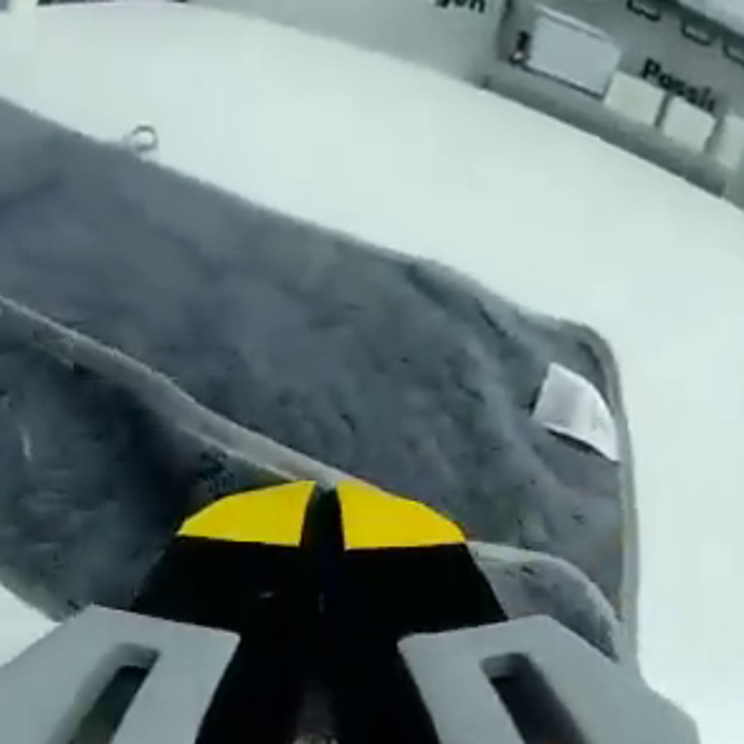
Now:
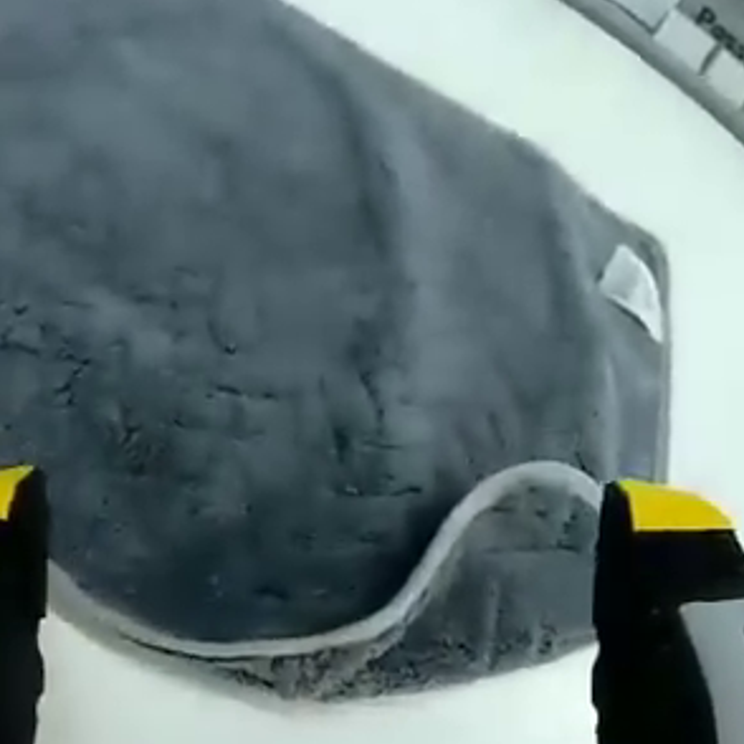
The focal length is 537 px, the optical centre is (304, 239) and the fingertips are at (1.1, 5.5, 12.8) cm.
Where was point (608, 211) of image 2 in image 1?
[535, 319]
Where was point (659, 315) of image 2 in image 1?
[611, 427]
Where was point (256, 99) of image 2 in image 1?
[116, 262]
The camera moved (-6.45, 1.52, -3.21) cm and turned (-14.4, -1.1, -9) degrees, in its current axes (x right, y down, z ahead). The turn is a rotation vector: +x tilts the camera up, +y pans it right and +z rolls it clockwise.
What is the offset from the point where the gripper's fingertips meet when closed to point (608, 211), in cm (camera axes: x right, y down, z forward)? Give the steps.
In image 1: (535, 319)
Lens distortion: too large to triangulate
Estimated depth ≈ 30.3 cm
Right of the camera ≈ 19.4 cm
Down from the camera ≈ -1.8 cm
Offset = (right, down, depth) - fingertips = (19.4, -1.8, 30.3) - (1.1, 5.5, 12.8) = (18.3, -7.3, 17.5) cm
Between the fingers? no
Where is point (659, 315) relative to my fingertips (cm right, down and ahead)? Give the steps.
In image 1: (611, 427)
Lens distortion: too large to triangulate
Estimated depth ≈ 25.2 cm
Right of the camera ≈ 19.9 cm
Down from the camera ≈ 4.2 cm
Offset = (right, down, depth) - fingertips = (19.9, 4.2, 25.2) - (1.1, 5.5, 12.8) = (18.8, -1.3, 12.4) cm
Between the fingers? no
